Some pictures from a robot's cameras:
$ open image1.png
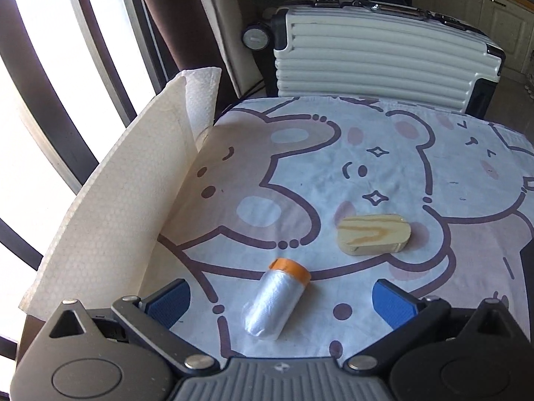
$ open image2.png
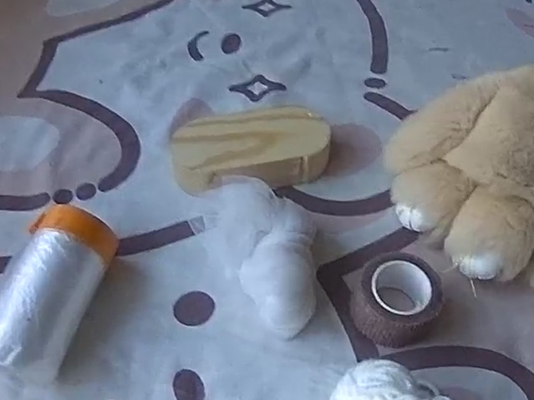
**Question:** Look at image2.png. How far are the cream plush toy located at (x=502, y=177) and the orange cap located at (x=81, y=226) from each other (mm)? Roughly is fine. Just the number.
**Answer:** 214

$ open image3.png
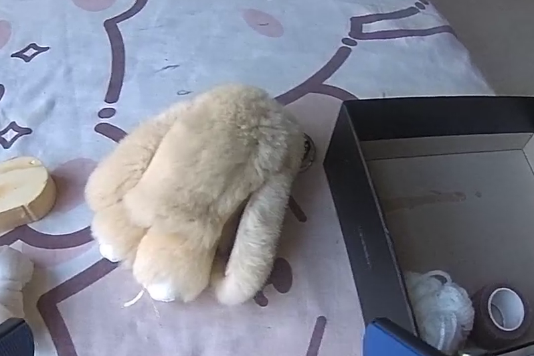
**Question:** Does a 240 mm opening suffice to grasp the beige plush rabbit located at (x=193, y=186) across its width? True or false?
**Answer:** True.

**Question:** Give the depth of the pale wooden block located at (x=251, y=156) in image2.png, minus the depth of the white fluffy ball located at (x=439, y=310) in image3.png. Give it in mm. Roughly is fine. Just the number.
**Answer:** 92

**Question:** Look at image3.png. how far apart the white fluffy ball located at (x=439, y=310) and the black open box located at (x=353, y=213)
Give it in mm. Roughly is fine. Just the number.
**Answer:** 85

